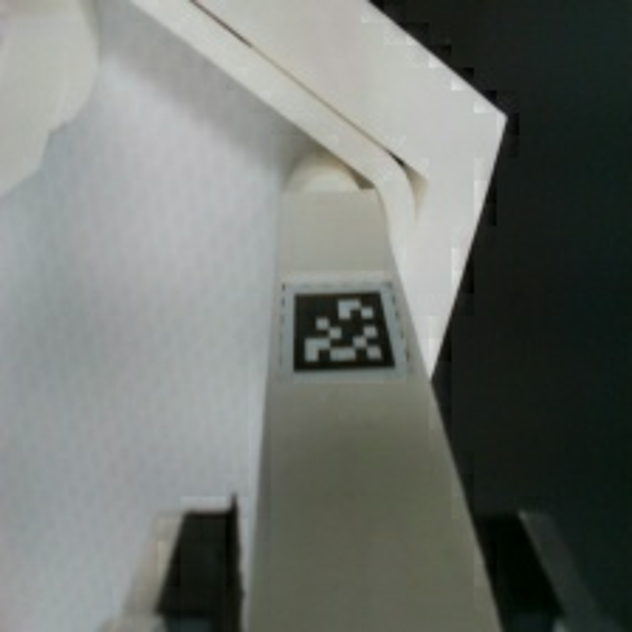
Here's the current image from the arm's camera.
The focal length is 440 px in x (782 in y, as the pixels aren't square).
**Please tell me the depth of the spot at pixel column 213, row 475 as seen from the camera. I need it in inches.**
7.8

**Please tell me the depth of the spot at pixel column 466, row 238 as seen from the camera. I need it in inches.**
6.2

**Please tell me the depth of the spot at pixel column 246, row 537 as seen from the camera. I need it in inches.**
8.0

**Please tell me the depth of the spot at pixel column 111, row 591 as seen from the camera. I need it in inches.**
8.0

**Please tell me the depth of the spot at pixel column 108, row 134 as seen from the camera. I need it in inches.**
6.5

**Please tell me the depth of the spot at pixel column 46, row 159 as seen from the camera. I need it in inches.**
6.5

